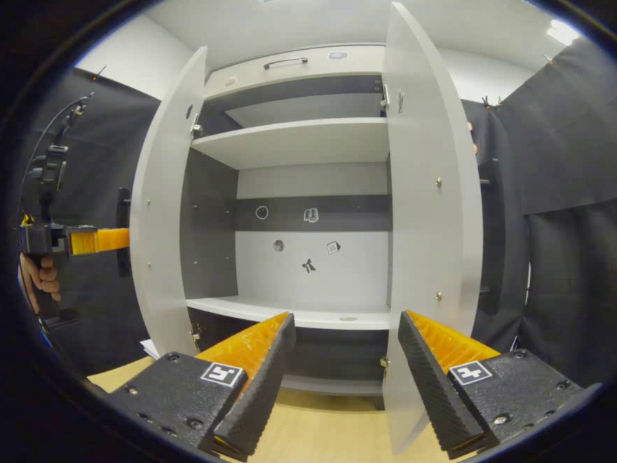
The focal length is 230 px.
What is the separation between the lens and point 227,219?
658mm

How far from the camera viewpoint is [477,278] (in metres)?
0.101

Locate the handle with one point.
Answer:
[125, 261]

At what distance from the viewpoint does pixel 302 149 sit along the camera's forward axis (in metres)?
0.522

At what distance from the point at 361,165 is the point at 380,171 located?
0.057 metres

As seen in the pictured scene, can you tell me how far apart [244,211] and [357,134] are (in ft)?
1.451

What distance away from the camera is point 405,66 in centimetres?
17.0

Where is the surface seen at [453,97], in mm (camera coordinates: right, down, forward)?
(94, -105, 102)

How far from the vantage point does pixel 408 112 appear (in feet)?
0.666

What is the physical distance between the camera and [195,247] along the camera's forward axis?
51.7 cm

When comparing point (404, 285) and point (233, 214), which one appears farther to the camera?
point (233, 214)

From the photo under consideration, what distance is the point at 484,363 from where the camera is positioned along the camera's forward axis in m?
0.054

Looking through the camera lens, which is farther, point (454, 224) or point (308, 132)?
point (308, 132)

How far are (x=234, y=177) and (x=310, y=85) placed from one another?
0.392m

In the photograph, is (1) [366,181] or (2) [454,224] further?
(1) [366,181]

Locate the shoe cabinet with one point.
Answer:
(306, 181)

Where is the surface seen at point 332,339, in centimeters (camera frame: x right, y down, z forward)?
(5.5, 33.1, 54.0)

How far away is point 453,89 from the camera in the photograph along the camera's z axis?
0.102 meters

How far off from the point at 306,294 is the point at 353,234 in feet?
0.822
